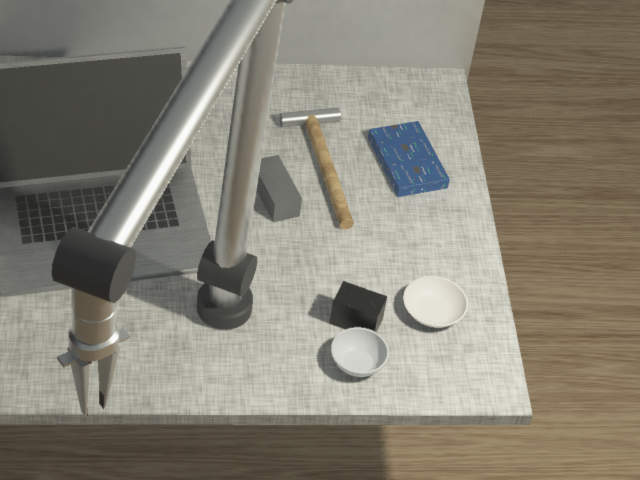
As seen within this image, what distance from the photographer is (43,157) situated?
2543mm

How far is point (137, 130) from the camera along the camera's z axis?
101.12 inches

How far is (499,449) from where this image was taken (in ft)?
9.983

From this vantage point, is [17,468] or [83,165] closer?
[83,165]

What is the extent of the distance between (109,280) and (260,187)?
91.3 cm

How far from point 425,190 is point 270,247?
314mm

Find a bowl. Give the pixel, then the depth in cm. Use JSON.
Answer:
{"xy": [359, 351], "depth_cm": 238.7}

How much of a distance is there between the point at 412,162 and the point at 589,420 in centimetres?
79.3

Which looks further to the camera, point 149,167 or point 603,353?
point 603,353

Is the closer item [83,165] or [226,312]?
[226,312]

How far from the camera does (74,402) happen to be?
7.454 feet

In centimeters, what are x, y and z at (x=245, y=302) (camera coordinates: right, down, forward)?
(-12.0, 10.1, 239.3)

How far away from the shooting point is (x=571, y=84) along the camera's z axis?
3.845 meters

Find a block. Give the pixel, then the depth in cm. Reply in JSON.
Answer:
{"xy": [278, 190], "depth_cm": 255.7}

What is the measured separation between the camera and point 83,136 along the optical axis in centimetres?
254.7

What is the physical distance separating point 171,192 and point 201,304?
275 mm

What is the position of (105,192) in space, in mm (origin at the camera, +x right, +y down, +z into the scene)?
(-369, -82, 2559)

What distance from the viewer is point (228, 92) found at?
9.125 feet

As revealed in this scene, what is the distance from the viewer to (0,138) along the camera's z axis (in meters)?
2.510
